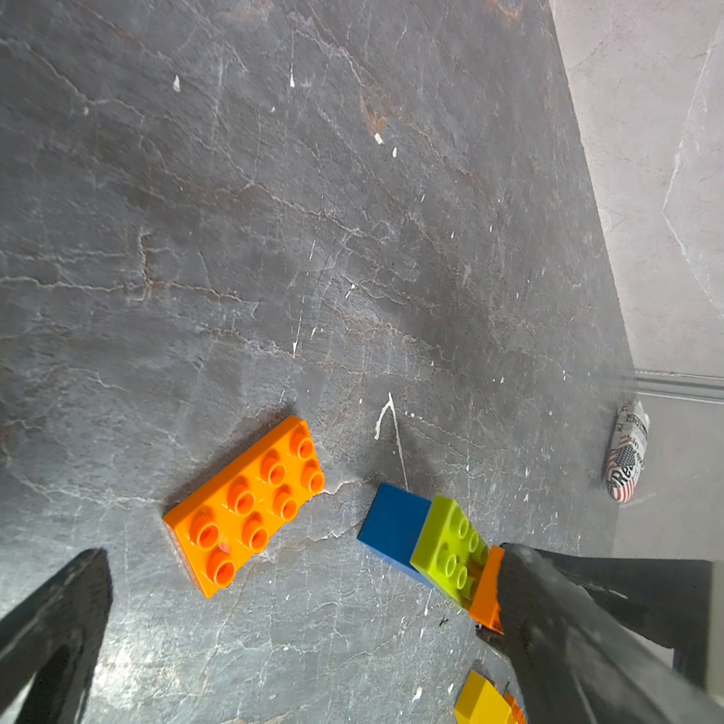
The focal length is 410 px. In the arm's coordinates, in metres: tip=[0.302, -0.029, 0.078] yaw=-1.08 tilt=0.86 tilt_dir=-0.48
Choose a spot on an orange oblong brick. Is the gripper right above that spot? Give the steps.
Orange oblong brick: at (226, 521)
Spot straight below the gripper: (180, 499)
Gap right in the picture ≈ 0.015 m
Gap up in the picture ≈ -0.010 m
Picture right, in the arm's axes = (cos(yaw), sin(yaw)) = (cos(-1.08), sin(-1.08)) = (0.471, -0.882)
Picture up, in the arm's axes = (-sin(yaw), cos(yaw)) = (0.882, 0.471)
Move = gap right · picture right + gap up · picture up = 0.015 · (0.471, -0.882) + (-0.010) · (0.882, 0.471) = (-0.002, -0.018) m
Goal = tip + move = (0.302, -0.029) + (-0.002, -0.018) = (0.300, -0.047) m
Length of the move = √((-0.002)² + (-0.018)²) = 0.018 m
Lined up (within 0.02 m)? 0.018 < 0.02, so yes
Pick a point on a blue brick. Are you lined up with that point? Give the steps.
Blue brick: at (399, 511)
Spot straight below the gripper: (180, 499)
Gap right in the picture ≈ 0.114 m
Gap up in the picture ≈ -0.033 m
Picture right, in the arm's axes = (cos(yaw), sin(yaw)) = (cos(-1.08), sin(-1.08)) = (0.471, -0.882)
Picture up, in the arm's axes = (-sin(yaw), cos(yaw)) = (0.882, 0.471)
Move = gap right · picture right + gap up · picture up = 0.114 · (0.471, -0.882) + (-0.033) · (0.882, 0.471) = (0.025, -0.116) m
Goal = tip + move = (0.302, -0.029) + (0.025, -0.116) = (0.327, -0.145) m
Length of the move = √(0.025² + (-0.116)²) = 0.119 m
Lined up (within 0.02 m)? 0.119 ≥ 0.02, so no
